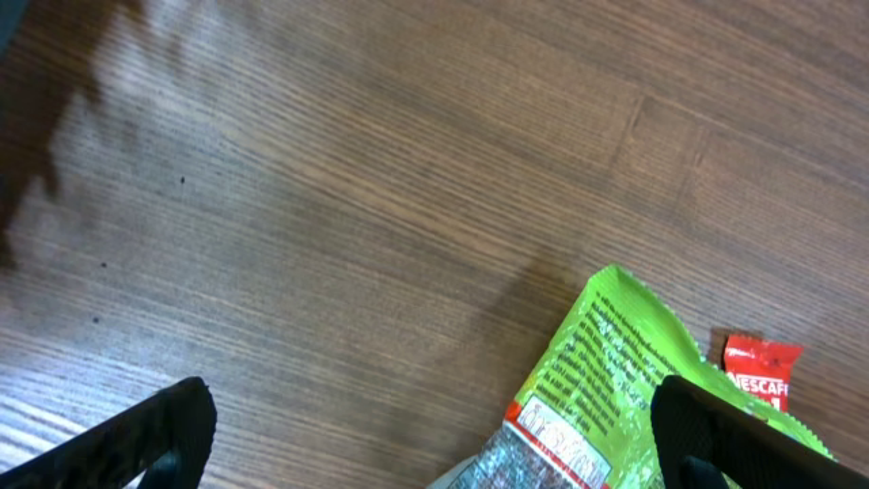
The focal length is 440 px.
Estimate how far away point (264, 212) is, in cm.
18.1
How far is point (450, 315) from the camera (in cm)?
19.0
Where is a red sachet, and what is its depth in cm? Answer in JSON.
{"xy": [758, 359], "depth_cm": 20.5}
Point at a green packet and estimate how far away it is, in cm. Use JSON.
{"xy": [575, 439], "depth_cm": 16.6}
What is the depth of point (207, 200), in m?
0.178
